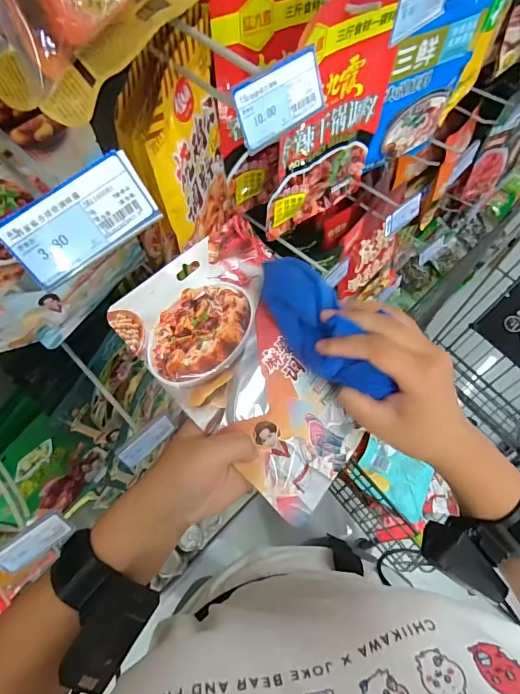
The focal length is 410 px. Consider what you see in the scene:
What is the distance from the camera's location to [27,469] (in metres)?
0.598

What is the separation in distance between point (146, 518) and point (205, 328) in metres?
0.140

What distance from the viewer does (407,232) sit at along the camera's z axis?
1224 millimetres

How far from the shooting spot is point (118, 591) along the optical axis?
26.6 cm

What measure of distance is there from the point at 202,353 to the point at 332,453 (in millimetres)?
131

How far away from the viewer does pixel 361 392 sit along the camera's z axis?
0.303 meters

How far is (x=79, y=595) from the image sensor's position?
27.9 centimetres

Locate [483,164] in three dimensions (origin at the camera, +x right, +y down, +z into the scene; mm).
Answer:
(584, -478, 1070)

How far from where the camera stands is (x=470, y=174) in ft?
3.527

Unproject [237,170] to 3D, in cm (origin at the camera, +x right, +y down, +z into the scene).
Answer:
(-2.9, -23.4, 54.3)

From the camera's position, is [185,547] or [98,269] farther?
[185,547]

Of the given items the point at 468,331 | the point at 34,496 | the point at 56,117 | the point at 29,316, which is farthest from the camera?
the point at 468,331

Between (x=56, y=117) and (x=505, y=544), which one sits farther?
(x=505, y=544)

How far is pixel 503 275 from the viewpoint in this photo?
925 millimetres

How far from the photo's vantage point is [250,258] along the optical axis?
339 millimetres

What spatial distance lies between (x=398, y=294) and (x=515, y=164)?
505 millimetres

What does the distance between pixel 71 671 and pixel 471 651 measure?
0.769 ft

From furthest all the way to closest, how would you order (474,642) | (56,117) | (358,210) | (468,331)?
(468,331) → (358,210) → (56,117) → (474,642)

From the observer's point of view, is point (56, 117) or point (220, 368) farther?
point (220, 368)

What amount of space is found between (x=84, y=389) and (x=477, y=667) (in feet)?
1.884

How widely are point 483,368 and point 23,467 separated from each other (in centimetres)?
102.7

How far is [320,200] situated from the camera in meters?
0.596

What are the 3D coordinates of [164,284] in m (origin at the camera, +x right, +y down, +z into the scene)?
(-0.068, -0.044, 0.290)
